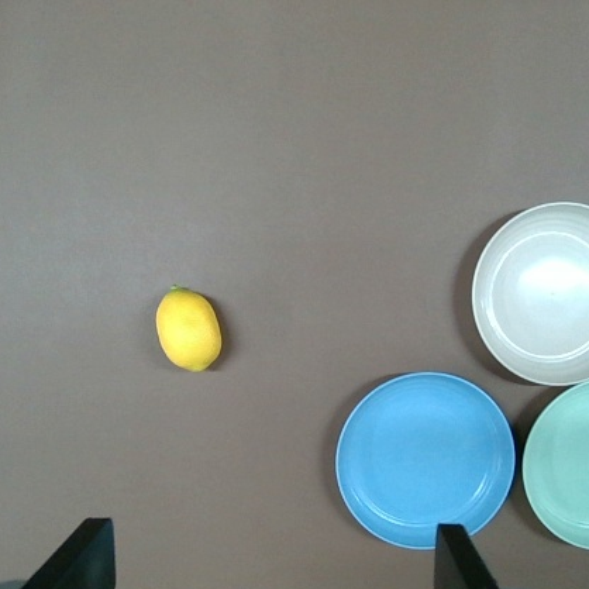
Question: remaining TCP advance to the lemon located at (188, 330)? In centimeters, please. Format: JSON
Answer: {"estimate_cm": 38.5}

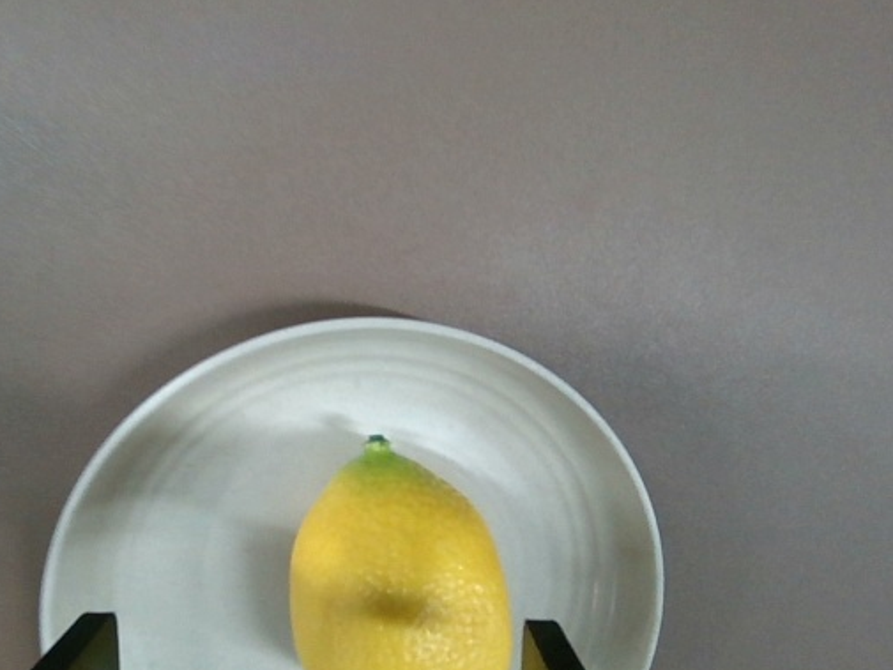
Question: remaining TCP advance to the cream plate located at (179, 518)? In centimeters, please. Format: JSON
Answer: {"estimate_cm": 5.7}

